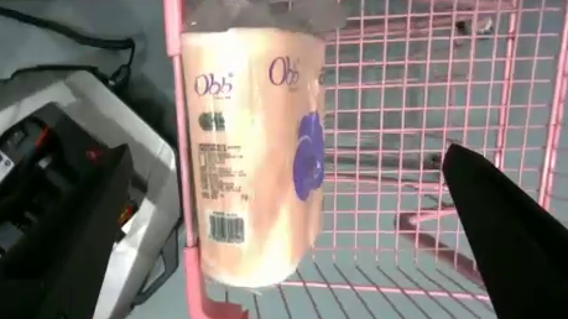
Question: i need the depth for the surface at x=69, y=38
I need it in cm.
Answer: Estimated at 92.3 cm.

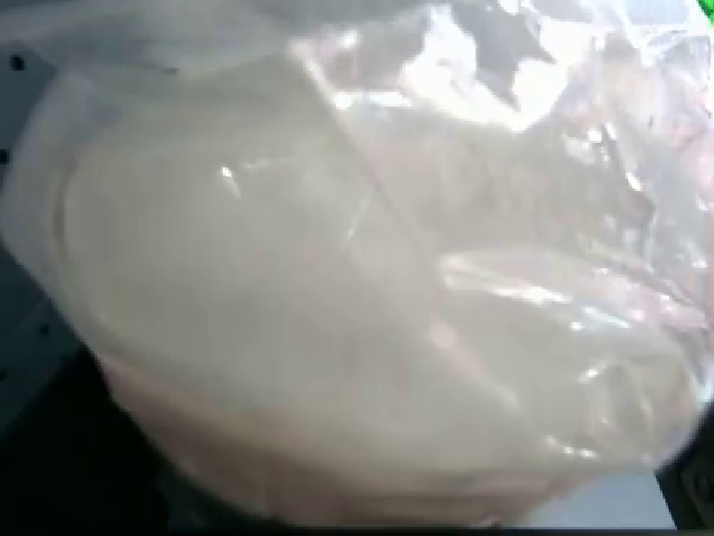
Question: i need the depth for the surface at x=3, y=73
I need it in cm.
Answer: Estimated at 18.8 cm.

